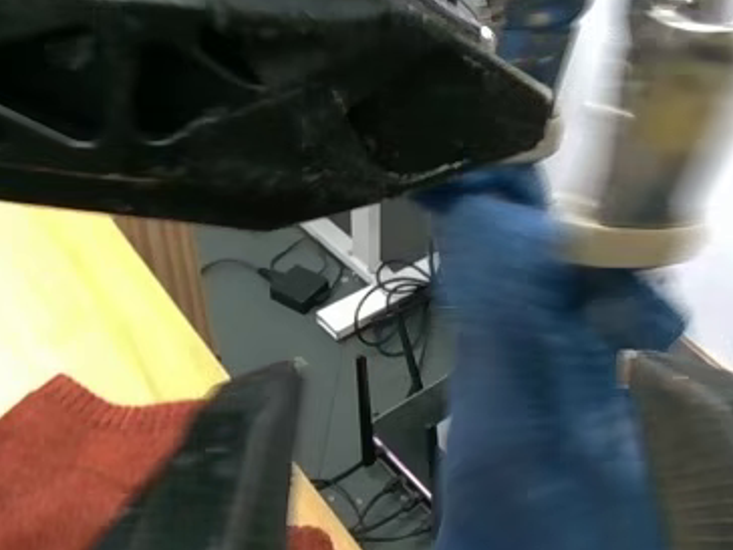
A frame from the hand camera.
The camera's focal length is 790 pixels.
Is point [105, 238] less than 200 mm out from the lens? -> No.
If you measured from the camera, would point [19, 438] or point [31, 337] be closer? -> Point [19, 438].
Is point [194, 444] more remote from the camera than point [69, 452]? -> No.
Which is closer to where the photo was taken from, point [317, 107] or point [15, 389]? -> Point [317, 107].
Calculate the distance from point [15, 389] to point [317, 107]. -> Around 309 mm.
